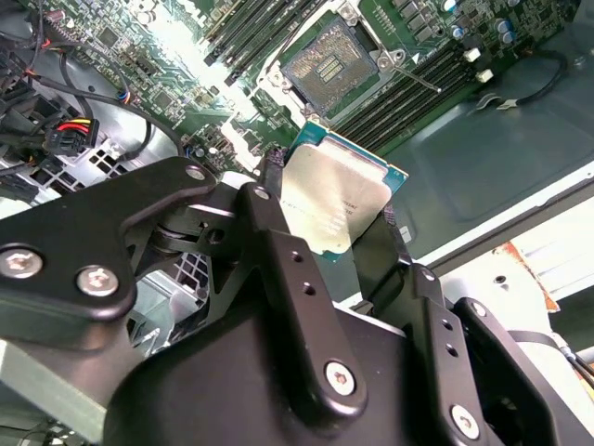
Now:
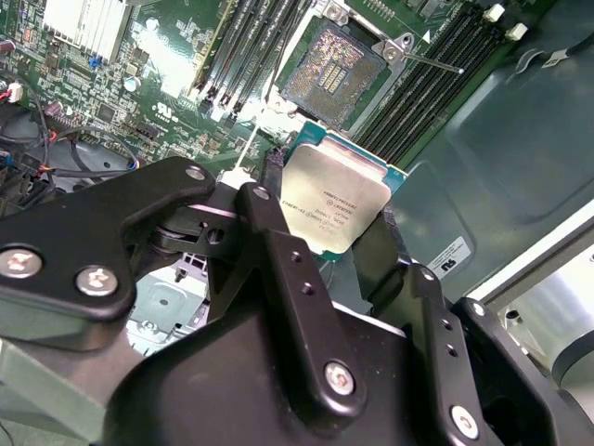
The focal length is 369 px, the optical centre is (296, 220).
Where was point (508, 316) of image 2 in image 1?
hidden
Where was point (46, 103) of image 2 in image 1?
[48, 9]
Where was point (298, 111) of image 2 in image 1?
[292, 89]
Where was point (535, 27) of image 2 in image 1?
[498, 76]
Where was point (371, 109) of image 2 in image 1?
[354, 106]
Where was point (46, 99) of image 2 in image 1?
[50, 5]
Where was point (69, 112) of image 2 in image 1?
[69, 25]
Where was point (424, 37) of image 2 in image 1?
[413, 58]
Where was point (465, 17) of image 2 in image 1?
[449, 51]
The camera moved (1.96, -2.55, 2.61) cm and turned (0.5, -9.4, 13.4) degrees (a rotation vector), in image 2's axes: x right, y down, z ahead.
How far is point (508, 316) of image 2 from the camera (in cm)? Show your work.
Same point in image 1: hidden, so can't triangulate
Estimated depth ≈ 37.8 cm
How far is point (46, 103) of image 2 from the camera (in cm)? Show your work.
Same point in image 1: (48, 9)
Lens distortion: small
With the camera's turn undone = (48, 9) rotated by (-0.5, 9.4, -13.4) degrees = (92, 83)
Disparity in x = 92 - 46 = 46 px
Pixels from centre = 92 - 296 = -204 px
Depth = (focal length · move right - pixels from centre · move ahead) / disparity = (369 · 1.96 - (-204) · 2.61) / 46 = (723.24 - (-532.44)) / 46 = 1255.68 / 46 = 27.3 cm
